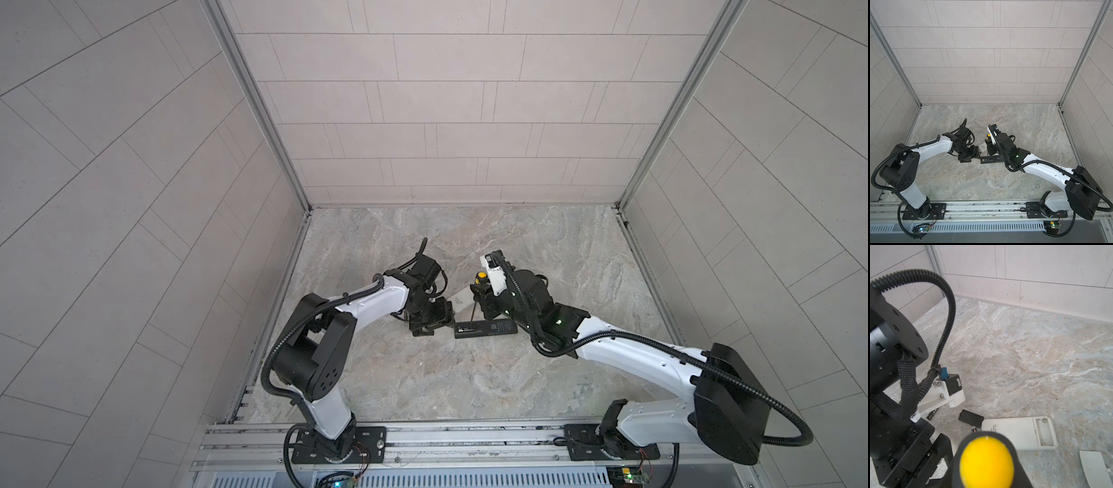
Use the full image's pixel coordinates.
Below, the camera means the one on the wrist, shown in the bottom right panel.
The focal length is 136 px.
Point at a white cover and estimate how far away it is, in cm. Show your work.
Pixel: (1095, 467)
Endpoints: (1084, 473), (1105, 466)
Apparent span = sqrt((1105 - 1084)**2 + (473 - 466)**2) = 22 px
Actual span ~ 3.7 cm
Distance from the camera = focal length * actual span / apparent span = 136 * 3.7 / 22 = 22.9 cm
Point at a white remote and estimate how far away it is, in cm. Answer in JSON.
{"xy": [1019, 434], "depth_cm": 25.1}
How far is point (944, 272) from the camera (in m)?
0.643
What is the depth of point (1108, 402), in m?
0.271
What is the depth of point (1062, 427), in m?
0.261
